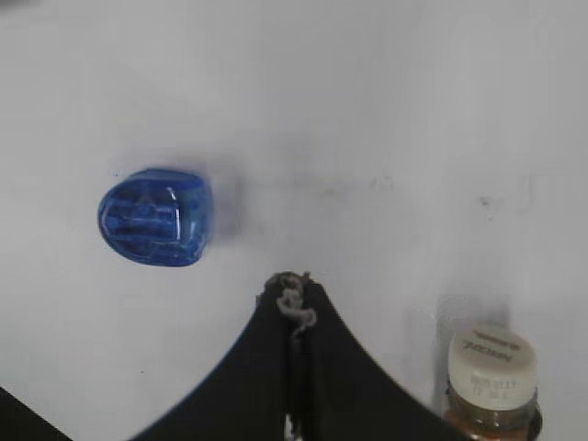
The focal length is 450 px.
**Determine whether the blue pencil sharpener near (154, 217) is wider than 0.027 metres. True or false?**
True

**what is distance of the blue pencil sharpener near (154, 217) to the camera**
17.7 centimetres

